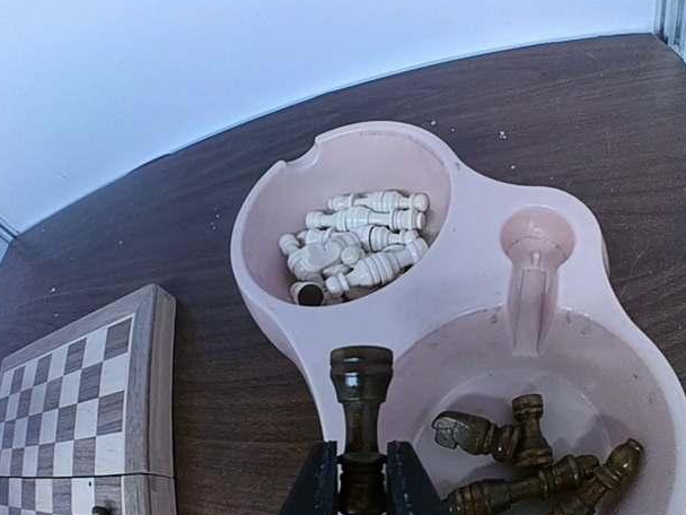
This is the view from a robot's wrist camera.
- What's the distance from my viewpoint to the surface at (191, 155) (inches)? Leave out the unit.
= 16.5
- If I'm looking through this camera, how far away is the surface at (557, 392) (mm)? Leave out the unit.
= 148
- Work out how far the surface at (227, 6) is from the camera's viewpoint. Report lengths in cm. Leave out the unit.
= 32.3
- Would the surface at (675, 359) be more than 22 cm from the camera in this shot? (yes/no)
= no
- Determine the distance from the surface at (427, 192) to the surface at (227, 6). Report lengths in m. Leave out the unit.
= 0.291
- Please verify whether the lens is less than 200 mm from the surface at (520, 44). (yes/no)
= no
